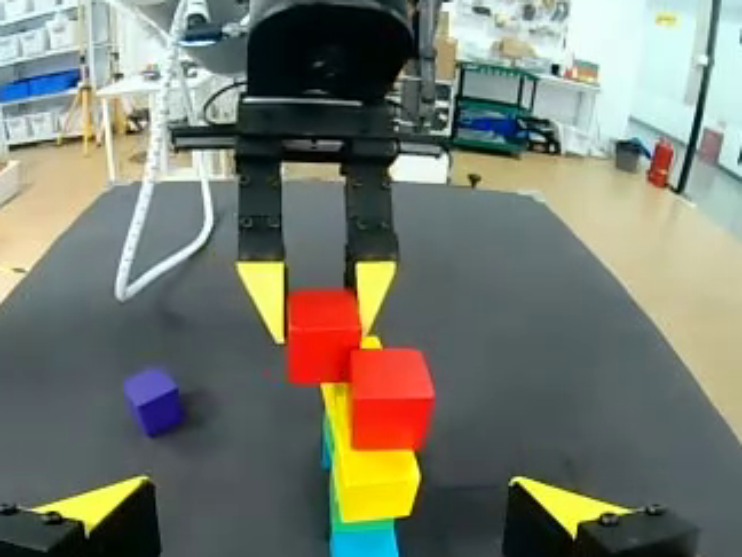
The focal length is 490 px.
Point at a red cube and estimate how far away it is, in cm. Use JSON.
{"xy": [392, 395], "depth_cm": 17.9}
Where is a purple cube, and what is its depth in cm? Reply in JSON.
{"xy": [154, 395], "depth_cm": 28.9}
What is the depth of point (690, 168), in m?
3.42
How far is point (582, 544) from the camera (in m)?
0.07
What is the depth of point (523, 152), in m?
3.85
